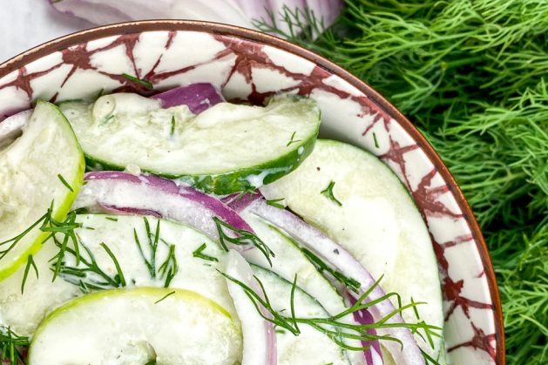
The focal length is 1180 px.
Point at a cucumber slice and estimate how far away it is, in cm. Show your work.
Pixel: (198, 139)
Opposite edges: (76, 132), (313, 145)
Apparent size = sqrt((313 - 76)^2 + (145 - 132)^2) = 237 px
Physical size: about 4.8 cm
Depth = focal length * physical size / apparent size = 1180 * 4.8 / 237 = 23.9 cm
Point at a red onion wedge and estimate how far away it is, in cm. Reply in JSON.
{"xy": [398, 349], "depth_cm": 24.4}
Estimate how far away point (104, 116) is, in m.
0.24
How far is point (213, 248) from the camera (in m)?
0.23
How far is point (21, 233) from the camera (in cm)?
22.2
